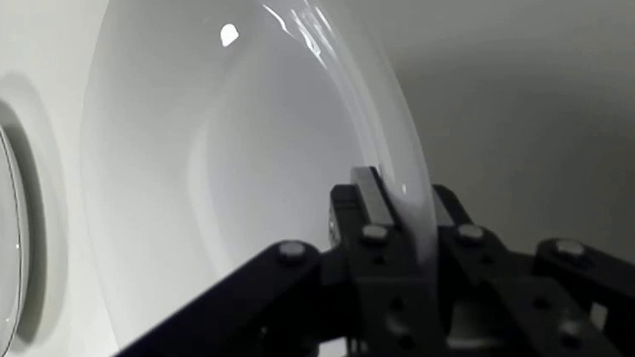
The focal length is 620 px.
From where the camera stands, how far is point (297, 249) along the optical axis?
121 mm

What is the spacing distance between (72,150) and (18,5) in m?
0.160

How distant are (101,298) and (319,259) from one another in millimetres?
337

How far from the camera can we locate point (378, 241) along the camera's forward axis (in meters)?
0.129

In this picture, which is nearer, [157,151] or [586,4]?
[586,4]

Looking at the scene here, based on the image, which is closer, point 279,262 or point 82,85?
point 279,262

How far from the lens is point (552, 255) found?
12.7cm

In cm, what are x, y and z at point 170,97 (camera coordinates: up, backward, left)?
(3.5, -26.3, 6.4)

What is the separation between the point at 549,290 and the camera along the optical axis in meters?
0.108

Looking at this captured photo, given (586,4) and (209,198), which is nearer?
(586,4)

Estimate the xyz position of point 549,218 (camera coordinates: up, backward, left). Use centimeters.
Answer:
(-1.2, -19.1, -7.0)

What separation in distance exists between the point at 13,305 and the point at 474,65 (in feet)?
1.424

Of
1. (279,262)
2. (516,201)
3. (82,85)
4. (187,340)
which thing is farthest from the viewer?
(82,85)

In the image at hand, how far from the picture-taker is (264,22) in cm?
22.8

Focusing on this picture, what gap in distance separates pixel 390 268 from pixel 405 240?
0.013 metres

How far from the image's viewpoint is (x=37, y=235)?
0.495 m

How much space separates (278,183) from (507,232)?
0.084 meters

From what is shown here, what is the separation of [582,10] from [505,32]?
2.4 cm

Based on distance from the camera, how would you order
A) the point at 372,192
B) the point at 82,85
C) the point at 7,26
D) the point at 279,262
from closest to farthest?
the point at 279,262 → the point at 372,192 → the point at 82,85 → the point at 7,26

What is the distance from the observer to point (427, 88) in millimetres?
217

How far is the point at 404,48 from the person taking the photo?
0.729 feet

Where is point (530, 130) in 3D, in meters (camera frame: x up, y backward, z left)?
(0.015, -0.192, -0.065)

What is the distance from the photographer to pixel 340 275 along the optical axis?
124mm
